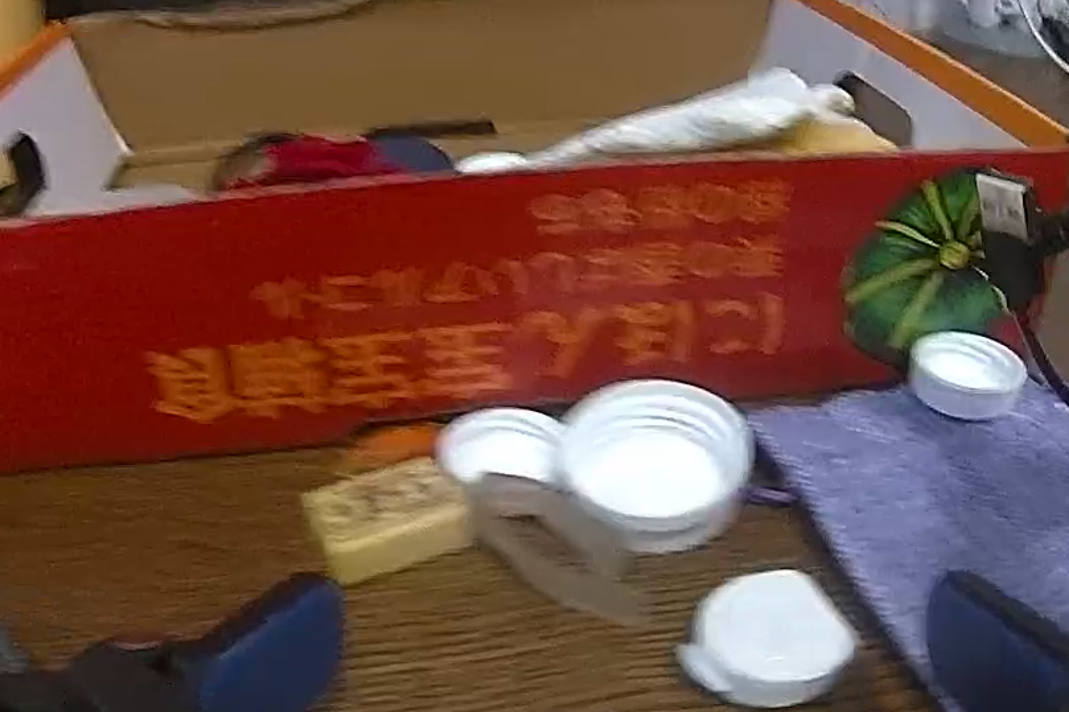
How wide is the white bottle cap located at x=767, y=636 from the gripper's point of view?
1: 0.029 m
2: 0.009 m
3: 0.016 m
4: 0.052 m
1: 0.029 m
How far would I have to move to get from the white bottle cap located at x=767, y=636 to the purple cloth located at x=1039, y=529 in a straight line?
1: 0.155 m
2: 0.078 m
2: 0.078 m
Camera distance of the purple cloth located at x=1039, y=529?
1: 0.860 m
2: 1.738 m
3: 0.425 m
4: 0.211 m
4: 0.211 m
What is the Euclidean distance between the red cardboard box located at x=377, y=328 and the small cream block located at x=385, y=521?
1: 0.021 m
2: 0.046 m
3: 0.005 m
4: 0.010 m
2: 0.046 m
